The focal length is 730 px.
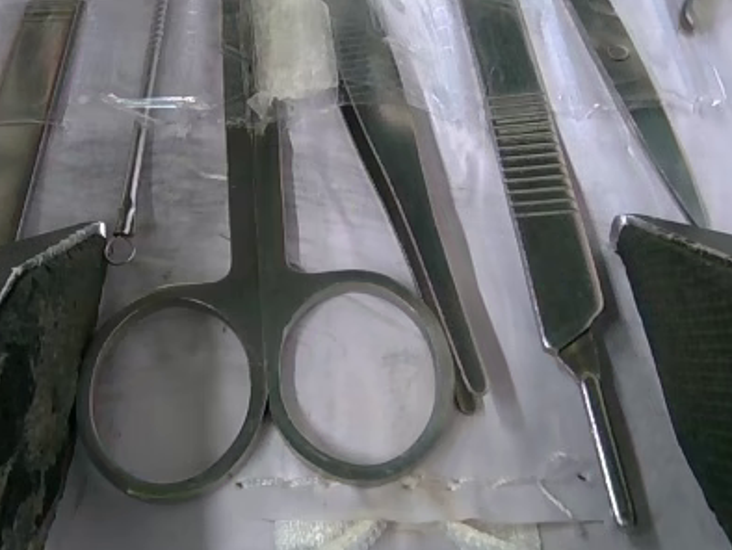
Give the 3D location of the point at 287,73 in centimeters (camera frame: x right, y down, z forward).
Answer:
(-1.3, -3.4, 11.8)

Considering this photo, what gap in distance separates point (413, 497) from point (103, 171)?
6.5 centimetres

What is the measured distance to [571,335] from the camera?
3.84 inches

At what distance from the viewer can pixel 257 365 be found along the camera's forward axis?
95 millimetres

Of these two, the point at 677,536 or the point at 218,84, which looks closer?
the point at 677,536

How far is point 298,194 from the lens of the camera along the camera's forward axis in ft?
0.355

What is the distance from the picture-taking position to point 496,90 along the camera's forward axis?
11.8 centimetres

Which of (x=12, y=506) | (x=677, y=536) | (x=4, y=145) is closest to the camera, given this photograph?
(x=12, y=506)

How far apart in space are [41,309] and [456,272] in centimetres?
5.4

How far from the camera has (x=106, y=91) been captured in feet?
0.380

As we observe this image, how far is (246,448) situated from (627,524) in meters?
0.045

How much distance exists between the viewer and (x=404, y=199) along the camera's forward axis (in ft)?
0.355

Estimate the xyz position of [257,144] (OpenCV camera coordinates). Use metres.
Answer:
(-0.017, -0.021, 0.111)

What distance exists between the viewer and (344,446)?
9.1 centimetres

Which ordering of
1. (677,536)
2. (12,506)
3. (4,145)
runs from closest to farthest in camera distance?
(12,506)
(677,536)
(4,145)

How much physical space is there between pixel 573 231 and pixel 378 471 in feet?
0.142

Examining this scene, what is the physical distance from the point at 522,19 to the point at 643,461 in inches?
2.98

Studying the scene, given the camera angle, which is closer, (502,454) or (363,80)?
(502,454)

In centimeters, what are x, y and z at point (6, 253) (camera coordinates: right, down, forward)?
(-4.1, -0.2, 7.9)

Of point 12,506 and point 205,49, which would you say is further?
point 205,49

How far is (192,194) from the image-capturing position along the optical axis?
107 millimetres

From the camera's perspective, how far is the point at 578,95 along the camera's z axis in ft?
0.389
